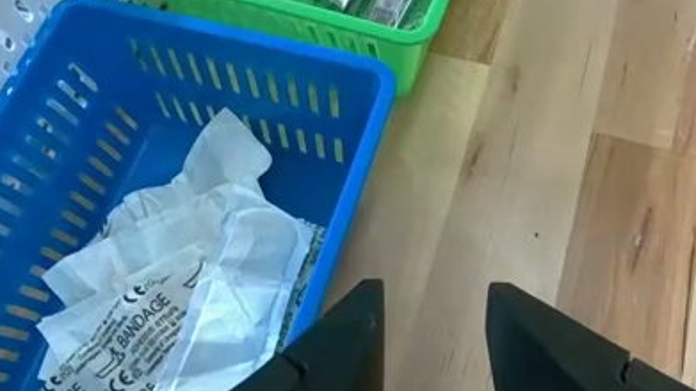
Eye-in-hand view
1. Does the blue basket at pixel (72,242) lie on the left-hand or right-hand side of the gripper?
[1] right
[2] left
2
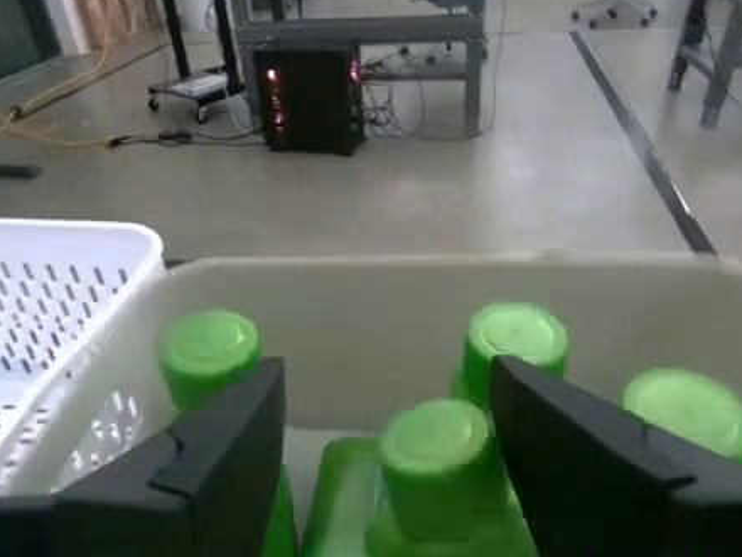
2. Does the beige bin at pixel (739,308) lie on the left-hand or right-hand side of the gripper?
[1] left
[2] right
2
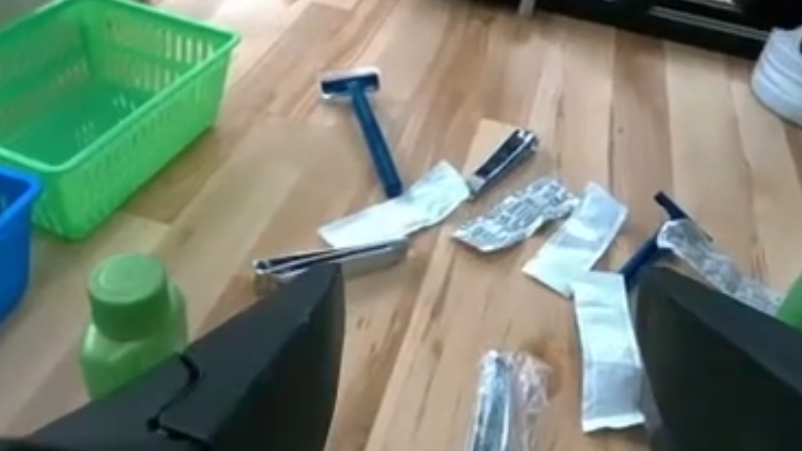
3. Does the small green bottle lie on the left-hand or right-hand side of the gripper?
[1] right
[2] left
2
